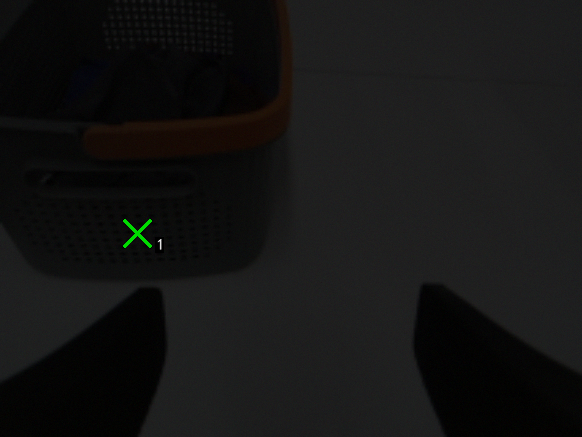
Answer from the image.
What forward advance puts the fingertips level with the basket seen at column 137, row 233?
24.3 centimetres
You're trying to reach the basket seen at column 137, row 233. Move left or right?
left
